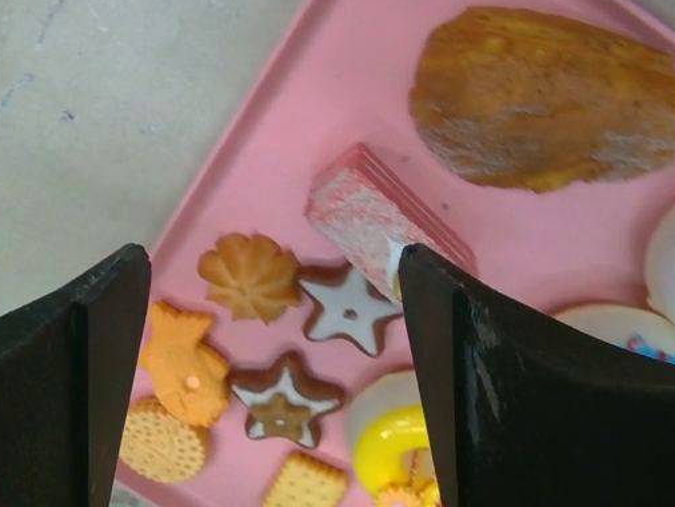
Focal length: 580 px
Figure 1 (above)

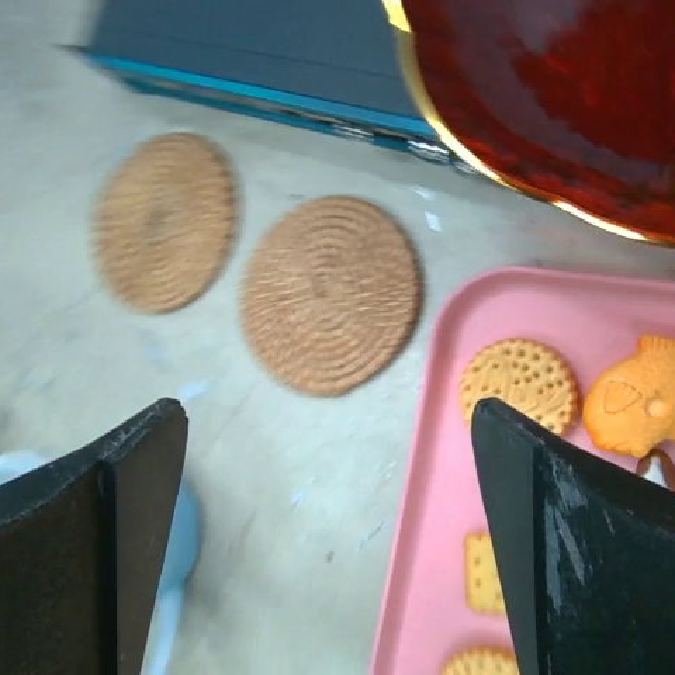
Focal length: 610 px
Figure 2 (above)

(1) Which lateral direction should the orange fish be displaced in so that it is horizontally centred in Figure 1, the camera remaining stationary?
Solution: right
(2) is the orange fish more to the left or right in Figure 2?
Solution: right
